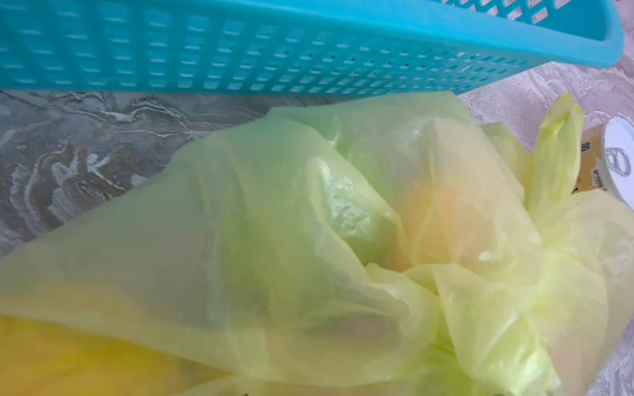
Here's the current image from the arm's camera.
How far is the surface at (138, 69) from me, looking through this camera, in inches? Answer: About 5.7 inches.
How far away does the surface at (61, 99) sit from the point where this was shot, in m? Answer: I'd say 0.166 metres.
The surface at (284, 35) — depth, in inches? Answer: Maybe 4.9 inches.
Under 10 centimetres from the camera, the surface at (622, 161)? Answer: No
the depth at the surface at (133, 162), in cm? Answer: 16.9 centimetres, roughly.
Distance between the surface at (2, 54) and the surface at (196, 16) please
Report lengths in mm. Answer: About 64 millimetres, straight-line.
